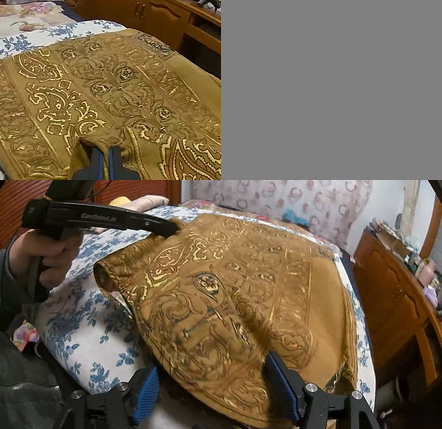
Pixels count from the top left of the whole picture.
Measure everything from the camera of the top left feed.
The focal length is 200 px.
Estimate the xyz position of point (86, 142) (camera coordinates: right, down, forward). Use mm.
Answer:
(-15, 32, 120)

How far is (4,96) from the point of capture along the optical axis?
18.8 cm

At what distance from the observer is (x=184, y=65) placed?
27.4cm

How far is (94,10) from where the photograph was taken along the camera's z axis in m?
1.77

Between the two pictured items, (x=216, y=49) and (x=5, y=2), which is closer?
(x=216, y=49)

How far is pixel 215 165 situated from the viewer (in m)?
0.13

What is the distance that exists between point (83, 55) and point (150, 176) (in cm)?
20.4

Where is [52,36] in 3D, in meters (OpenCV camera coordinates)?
(-0.104, -0.097, 0.347)

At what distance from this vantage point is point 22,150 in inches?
5.90

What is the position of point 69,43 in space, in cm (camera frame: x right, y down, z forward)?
(-6.1, -6.9, 29.4)

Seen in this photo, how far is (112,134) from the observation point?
0.419 ft

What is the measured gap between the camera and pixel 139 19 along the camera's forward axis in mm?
1424

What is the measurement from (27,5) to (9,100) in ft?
4.17

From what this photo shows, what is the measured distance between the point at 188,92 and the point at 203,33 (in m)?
1.01

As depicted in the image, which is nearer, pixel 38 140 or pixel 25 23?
pixel 38 140

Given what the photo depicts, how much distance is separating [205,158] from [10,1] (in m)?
2.10

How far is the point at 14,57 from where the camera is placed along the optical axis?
23.9cm

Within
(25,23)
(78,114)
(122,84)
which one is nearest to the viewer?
(78,114)

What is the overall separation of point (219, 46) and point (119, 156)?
115.6cm

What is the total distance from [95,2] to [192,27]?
3.151ft

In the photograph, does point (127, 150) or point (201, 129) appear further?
point (201, 129)

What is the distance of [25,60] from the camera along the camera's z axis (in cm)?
24.3

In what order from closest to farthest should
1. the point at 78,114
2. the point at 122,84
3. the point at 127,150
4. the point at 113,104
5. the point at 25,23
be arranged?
1. the point at 127,150
2. the point at 78,114
3. the point at 113,104
4. the point at 122,84
5. the point at 25,23
